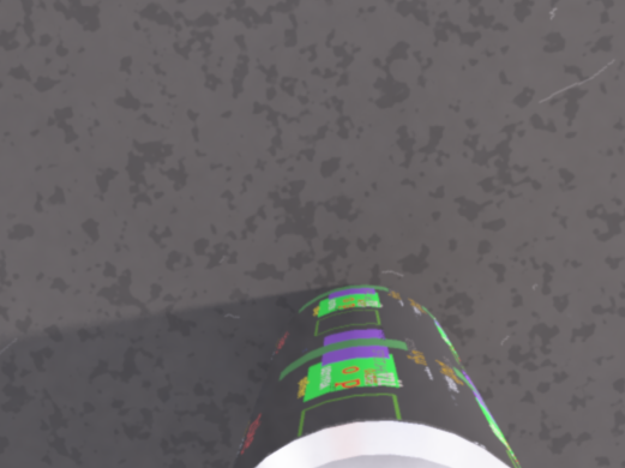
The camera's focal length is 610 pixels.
Seen from the camera, the spot at pixel x=350, y=41 lies at a depth of 21.2 centimetres.
Going straight from the can @ x=373, y=433 to the spot at pixel x=130, y=79 covers 16.1 centimetres.
Comparing the spot at pixel x=130, y=79 with the can @ x=373, y=433, the nearer to the camera is the can @ x=373, y=433.
The 3D distance between the spot at pixel x=350, y=41 and the spot at pixel x=335, y=177 comes to 4.7 centimetres.
The spot at pixel x=421, y=288 has a depth from the camera of 22.2 centimetres.
The z-distance from the camera to the spot at pixel x=221, y=167 is 22.0 centimetres.
